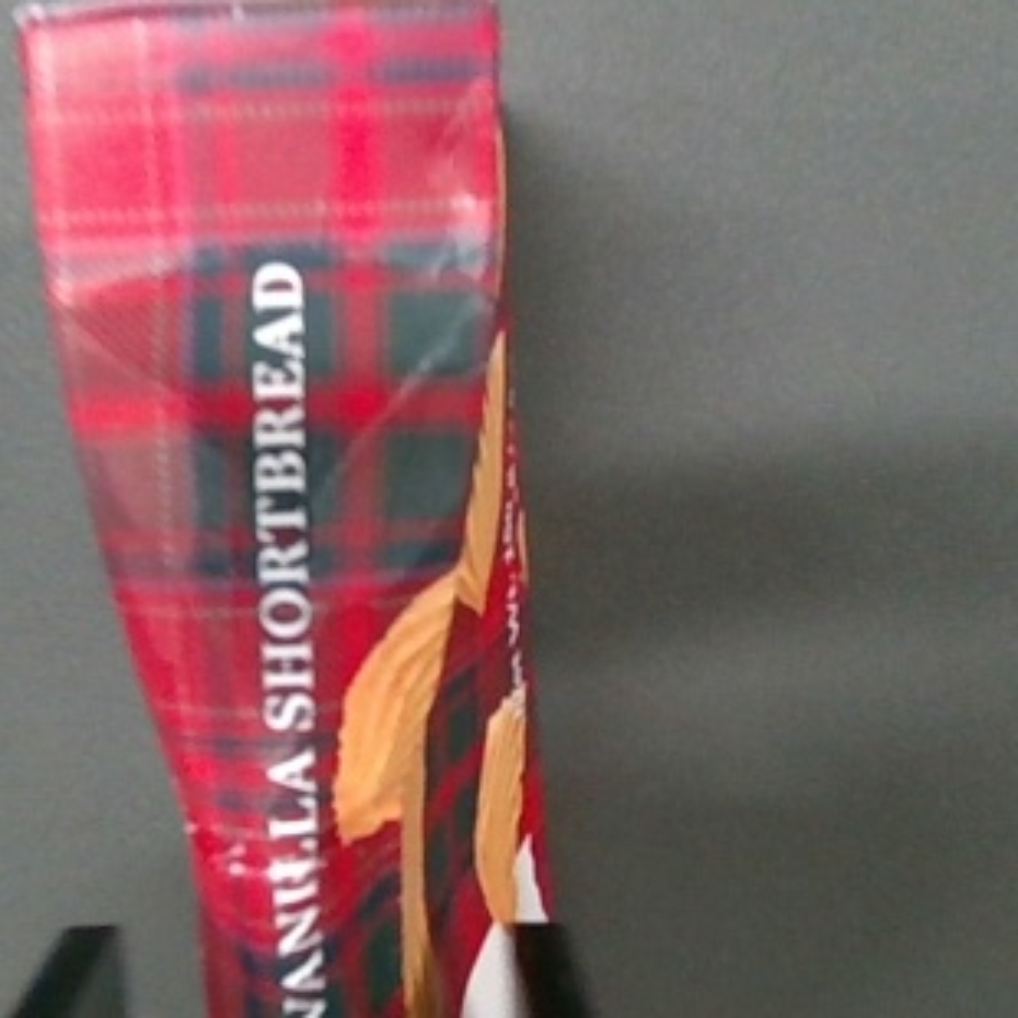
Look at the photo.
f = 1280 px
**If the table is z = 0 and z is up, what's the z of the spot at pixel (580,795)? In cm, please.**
It's 0.0 cm up.

